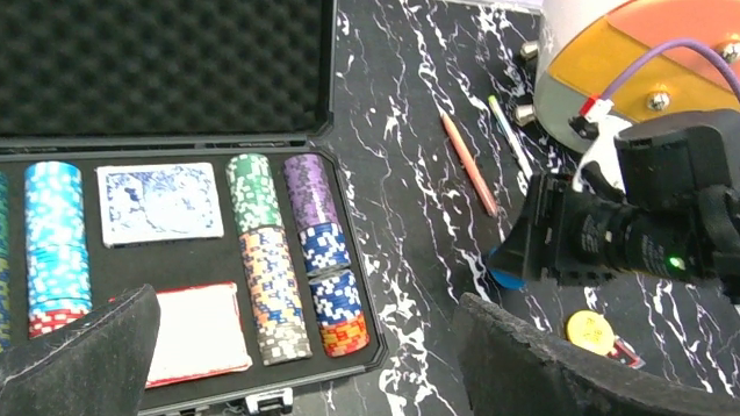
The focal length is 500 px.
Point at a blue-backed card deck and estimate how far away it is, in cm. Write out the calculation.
Location: (160, 200)
Edge pixels: (99, 207), (218, 197)
Size in the image = sqrt((218 - 99)**2 + (207 - 197)**2) = 119 px
Actual size ~ 9.0 cm
Depth = focal length * actual size / size in the image = 500 * 9.0 / 119 = 37.8 cm
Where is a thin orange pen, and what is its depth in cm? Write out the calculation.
Location: (474, 176)
Edge pixels: (440, 110), (495, 214)
Size in the image = sqrt((495 - 440)**2 + (214 - 110)**2) = 118 px
Actual size ~ 14.3 cm
Depth = focal length * actual size / size in the image = 500 * 14.3 / 118 = 60.6 cm
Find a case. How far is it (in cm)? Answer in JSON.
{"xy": [92, 61], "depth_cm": 40.1}
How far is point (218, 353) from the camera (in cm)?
36.4
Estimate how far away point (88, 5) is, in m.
0.389
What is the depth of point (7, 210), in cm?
36.2
